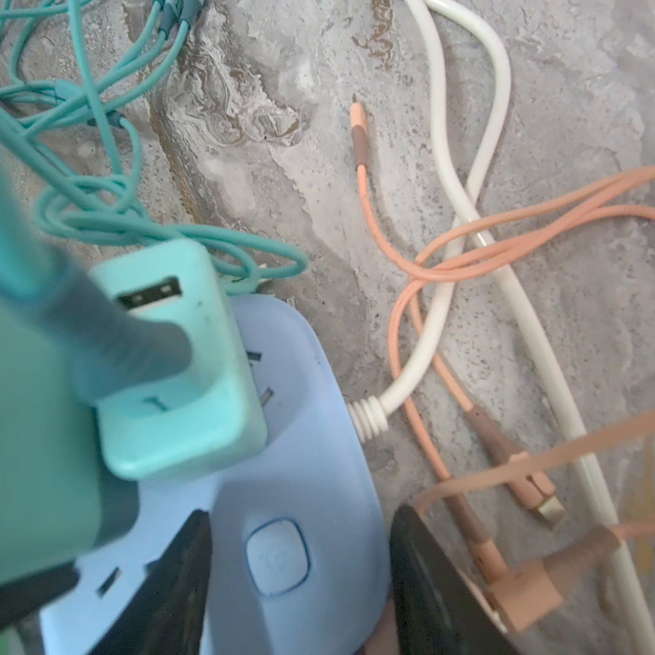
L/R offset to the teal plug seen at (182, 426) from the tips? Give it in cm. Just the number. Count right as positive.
-1.8

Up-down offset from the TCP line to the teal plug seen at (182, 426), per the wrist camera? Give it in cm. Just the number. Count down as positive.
-4.4

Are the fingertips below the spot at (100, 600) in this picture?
no

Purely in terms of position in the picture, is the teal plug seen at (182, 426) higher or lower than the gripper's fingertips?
higher

